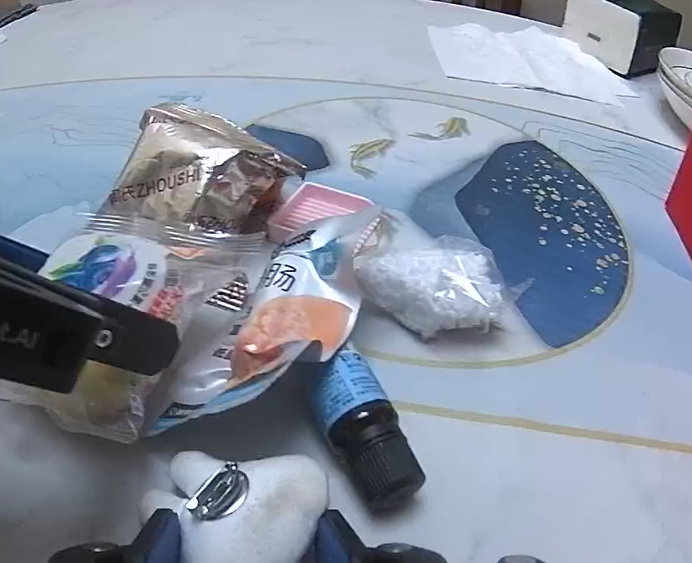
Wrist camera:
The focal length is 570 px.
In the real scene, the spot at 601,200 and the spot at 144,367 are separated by 297mm, point to point.
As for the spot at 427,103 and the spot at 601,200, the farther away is the spot at 427,103.
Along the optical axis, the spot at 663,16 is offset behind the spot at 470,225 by 217mm.
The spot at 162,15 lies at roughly 586mm from the camera.
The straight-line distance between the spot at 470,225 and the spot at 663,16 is 456mm.
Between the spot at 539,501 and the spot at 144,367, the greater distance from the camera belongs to the spot at 539,501.
